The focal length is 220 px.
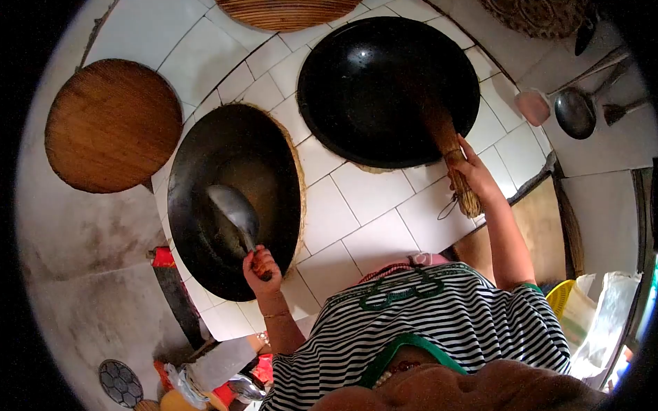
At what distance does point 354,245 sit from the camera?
51.2 cm

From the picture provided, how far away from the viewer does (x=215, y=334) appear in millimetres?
700

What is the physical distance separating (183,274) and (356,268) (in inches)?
28.49

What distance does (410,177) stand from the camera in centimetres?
46.5

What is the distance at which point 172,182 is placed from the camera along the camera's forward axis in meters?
0.702

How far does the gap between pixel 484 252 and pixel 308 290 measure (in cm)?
46.4

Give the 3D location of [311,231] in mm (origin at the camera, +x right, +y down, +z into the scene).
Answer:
(-46, 67, 542)

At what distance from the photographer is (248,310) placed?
24.98 inches

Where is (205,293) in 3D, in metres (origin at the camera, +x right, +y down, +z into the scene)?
(-0.497, 0.347, 0.694)

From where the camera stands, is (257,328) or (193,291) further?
(193,291)

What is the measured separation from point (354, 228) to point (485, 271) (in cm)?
35.2

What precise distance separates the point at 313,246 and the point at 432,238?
0.295 m

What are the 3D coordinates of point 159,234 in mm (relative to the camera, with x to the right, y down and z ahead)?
(-1513, 250, 1450)

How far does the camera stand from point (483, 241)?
0.402 meters

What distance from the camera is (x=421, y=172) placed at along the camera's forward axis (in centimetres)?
45.9

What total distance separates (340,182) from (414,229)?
0.683 feet

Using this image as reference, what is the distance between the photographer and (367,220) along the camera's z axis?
49.7 centimetres

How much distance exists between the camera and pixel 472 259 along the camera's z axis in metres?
0.410

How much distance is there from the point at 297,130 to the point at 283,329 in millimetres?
492
